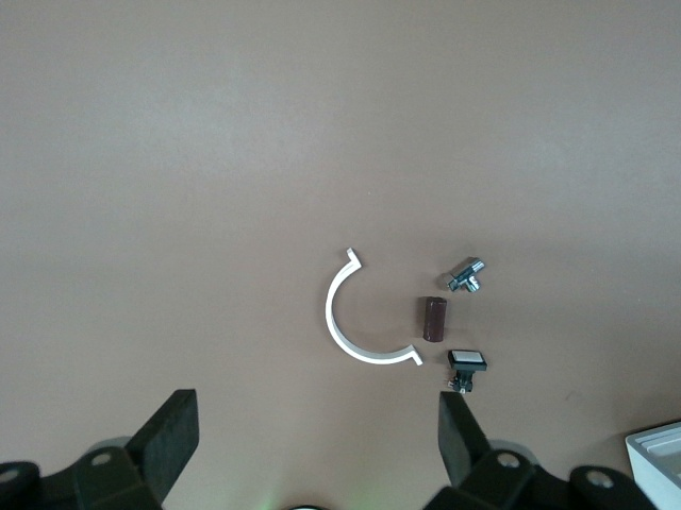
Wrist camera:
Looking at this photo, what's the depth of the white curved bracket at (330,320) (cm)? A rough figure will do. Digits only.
60
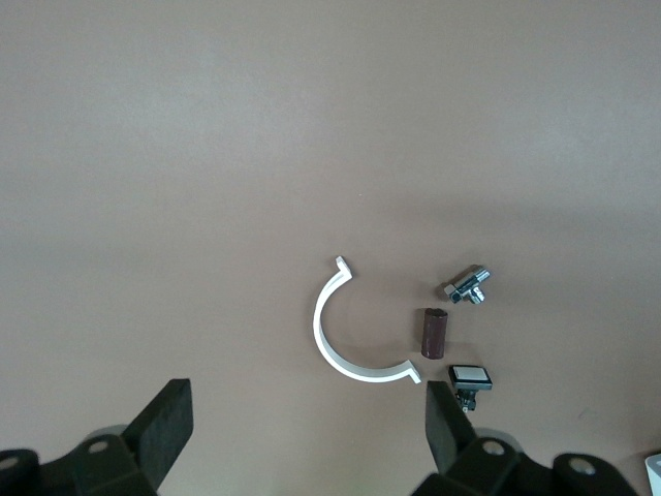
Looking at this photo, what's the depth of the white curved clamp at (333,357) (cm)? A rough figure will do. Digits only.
54
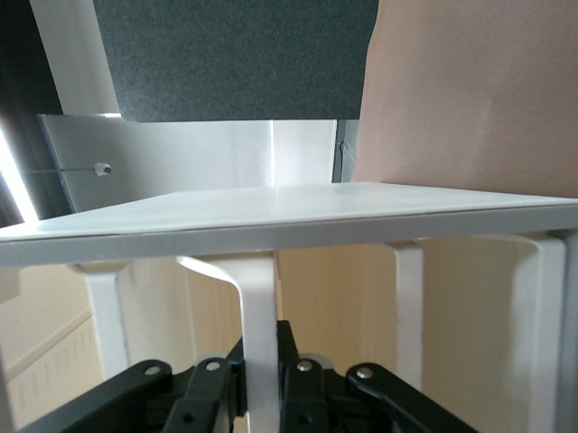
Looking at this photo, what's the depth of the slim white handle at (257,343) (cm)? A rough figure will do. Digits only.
13
